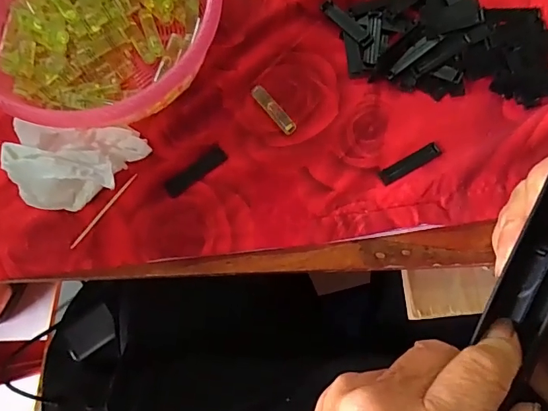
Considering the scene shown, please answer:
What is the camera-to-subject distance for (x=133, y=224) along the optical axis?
303 mm

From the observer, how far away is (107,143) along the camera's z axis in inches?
11.87

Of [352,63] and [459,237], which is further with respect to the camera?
[352,63]

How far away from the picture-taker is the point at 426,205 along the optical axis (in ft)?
0.948

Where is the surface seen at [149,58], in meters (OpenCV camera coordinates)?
(-0.088, -0.105, 0.327)

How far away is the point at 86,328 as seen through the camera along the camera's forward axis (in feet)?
2.052

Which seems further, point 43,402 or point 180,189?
point 43,402

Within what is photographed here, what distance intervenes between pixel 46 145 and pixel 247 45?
155 millimetres

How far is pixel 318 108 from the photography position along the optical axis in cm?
31.7

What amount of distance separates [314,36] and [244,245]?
0.531 feet

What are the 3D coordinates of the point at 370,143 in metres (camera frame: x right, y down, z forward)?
(0.068, -0.044, 0.308)

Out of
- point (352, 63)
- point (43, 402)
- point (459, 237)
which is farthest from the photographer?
point (43, 402)

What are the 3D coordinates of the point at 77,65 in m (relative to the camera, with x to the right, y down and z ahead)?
(-0.136, -0.098, 0.321)

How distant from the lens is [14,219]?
1.015ft

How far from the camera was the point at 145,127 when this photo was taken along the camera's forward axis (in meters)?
0.320

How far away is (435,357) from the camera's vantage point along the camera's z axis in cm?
18.2

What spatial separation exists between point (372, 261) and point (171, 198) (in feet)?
0.465

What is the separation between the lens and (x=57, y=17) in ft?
1.039

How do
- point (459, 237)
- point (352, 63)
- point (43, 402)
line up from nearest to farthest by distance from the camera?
point (459, 237), point (352, 63), point (43, 402)

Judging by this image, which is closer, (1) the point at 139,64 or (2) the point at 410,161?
(2) the point at 410,161

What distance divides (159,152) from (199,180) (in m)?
0.034

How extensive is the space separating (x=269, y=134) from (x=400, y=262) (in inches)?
4.95

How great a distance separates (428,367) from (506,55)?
0.237 meters
